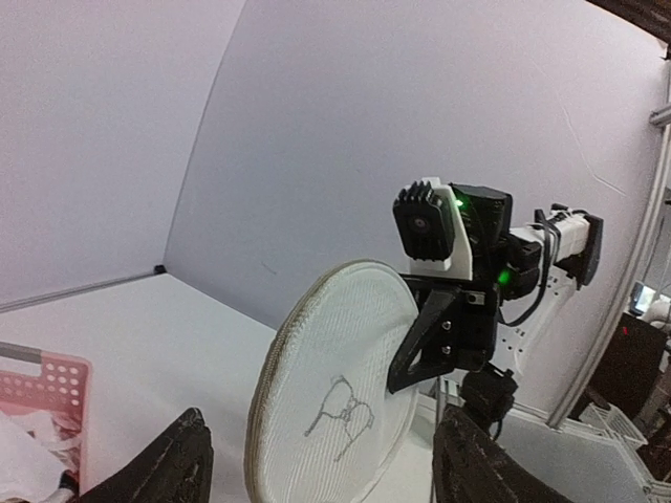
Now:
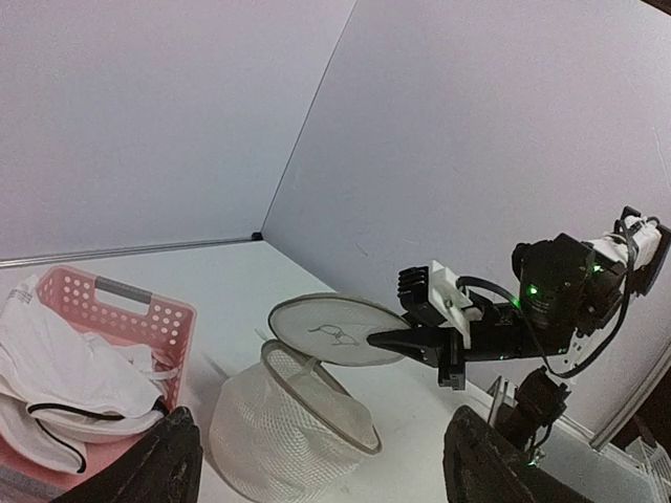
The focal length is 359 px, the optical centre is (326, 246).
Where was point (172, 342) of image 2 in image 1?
[74, 402]
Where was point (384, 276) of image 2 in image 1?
[297, 292]
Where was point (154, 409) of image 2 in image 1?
[62, 486]
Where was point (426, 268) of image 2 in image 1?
moved
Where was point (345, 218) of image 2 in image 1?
[248, 237]
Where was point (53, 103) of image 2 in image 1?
out of view
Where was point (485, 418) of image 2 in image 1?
[434, 423]
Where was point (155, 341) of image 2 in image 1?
[57, 403]
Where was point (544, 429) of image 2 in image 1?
[496, 425]
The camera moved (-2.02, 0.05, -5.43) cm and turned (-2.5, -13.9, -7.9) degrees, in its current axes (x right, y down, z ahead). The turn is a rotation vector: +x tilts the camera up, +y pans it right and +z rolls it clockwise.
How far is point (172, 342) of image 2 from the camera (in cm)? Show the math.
In image 1: (74, 402)
Lens distortion: too large to triangulate
Estimated depth ≈ 44.0 cm
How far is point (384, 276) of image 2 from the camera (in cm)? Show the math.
In image 1: (297, 292)
Lens distortion: small
With the camera's turn undone = (297, 292) rotated by (2.5, 13.9, 7.9) degrees = (379, 278)
Parallax in x = 379 - 384 = -5 px, too small to triangulate
Estimated depth ≈ 83.5 cm
